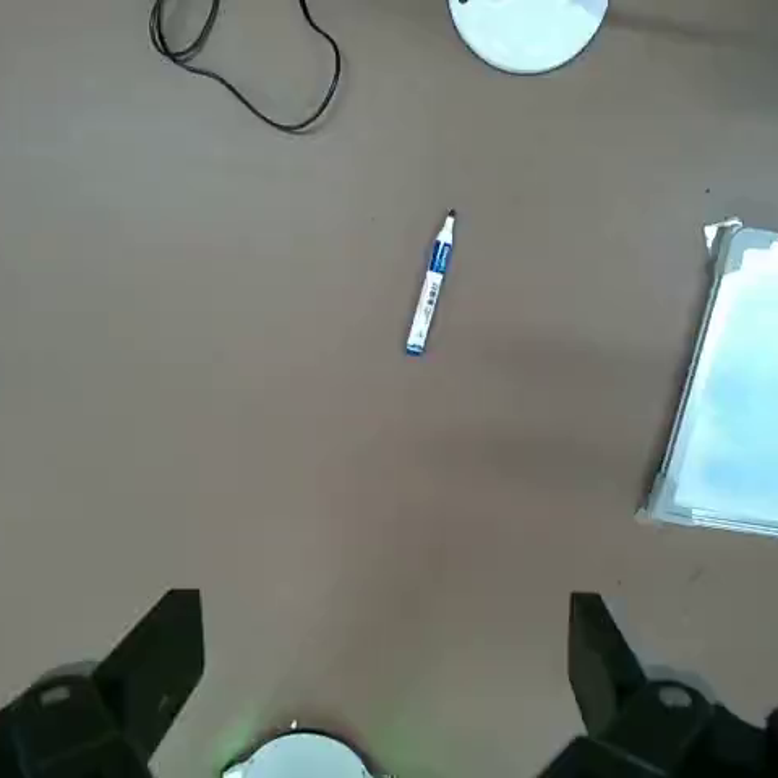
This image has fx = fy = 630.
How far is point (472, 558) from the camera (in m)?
0.65
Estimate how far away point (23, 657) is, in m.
0.66
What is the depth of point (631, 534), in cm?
65.5
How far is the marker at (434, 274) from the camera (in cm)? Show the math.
Physical size: about 13.5 cm
Endpoints: (413, 353), (452, 211)
Size in pixels = sqrt((452 - 413)^2 + (353 - 211)^2) = 147 px
Depth = focal length * physical size / size in pixels = 630 * 13.5 / 147 = 57.9 cm
